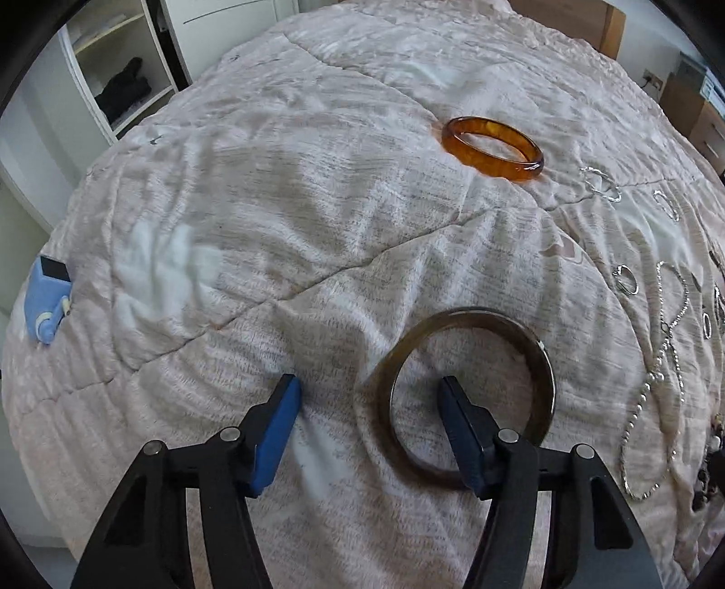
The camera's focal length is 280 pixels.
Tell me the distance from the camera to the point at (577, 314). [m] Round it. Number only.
0.10
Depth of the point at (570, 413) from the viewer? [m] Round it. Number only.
0.09
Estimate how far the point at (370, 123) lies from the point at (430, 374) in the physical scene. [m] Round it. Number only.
0.16
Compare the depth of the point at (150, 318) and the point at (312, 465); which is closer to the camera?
point at (312, 465)
